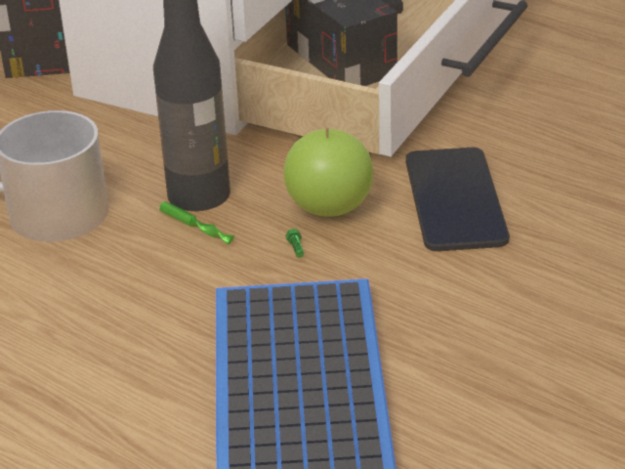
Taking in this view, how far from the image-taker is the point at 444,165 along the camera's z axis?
1.360 m

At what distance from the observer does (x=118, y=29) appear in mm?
1429

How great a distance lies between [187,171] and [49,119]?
14.1cm

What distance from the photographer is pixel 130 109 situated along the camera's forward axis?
1.481m

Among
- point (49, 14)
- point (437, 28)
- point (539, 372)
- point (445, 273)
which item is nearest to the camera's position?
point (539, 372)

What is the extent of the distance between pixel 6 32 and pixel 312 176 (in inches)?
17.23

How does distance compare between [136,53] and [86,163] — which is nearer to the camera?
[86,163]

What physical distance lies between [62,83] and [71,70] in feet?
0.145

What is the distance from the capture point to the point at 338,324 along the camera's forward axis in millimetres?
1160

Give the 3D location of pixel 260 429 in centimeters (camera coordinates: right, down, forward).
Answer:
(-3.9, 14.5, 106.2)

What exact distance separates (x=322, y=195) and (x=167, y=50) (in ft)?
0.612

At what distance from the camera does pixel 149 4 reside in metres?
1.392

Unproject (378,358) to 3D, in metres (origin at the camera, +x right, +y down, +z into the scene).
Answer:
(0.052, 0.098, 1.128)

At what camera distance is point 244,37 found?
1376 mm

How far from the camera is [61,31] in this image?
4.981ft

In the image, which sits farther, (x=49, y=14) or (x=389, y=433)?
(x=49, y=14)

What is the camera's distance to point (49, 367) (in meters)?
1.153
